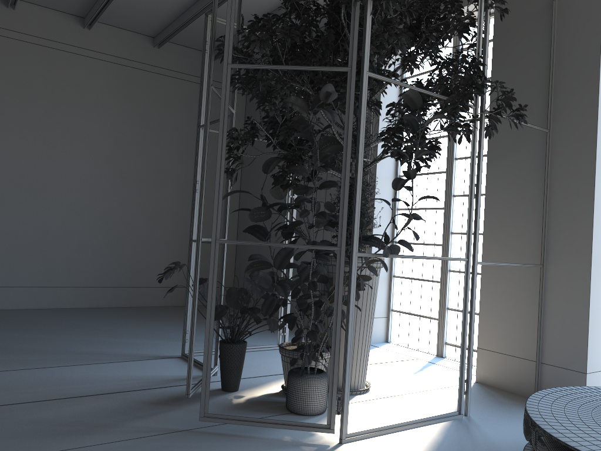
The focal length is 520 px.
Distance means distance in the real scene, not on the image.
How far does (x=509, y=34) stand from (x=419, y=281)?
2854mm

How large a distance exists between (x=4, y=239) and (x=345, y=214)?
5.98 m

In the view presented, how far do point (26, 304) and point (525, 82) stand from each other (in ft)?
22.7

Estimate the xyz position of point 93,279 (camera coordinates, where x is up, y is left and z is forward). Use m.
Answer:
(-0.81, 3.14, 7.88)

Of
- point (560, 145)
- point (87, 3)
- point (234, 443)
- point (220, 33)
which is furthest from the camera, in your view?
point (220, 33)

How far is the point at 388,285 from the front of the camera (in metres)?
6.55

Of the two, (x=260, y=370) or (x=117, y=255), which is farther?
(x=117, y=255)

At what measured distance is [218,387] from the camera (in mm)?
4108

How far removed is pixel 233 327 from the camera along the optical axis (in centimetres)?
404

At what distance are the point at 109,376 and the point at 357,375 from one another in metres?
2.01

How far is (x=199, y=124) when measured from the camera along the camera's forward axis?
16.8 feet

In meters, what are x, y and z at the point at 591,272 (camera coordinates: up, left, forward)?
(-0.37, -2.26, 4.04)

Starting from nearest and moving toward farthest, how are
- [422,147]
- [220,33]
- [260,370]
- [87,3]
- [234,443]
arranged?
[234,443]
[422,147]
[260,370]
[87,3]
[220,33]

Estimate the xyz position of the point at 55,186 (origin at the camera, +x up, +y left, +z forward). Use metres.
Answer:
(0.57, 3.57, 7.57)

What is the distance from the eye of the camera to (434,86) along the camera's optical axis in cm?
455

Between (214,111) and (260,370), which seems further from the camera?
(214,111)

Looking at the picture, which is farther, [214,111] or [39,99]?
[214,111]

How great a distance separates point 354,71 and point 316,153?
709mm

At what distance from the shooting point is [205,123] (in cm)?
366

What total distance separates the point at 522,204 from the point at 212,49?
9.55ft

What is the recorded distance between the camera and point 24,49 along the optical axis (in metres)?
7.33

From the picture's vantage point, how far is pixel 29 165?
7377mm

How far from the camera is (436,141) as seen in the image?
14.9 ft
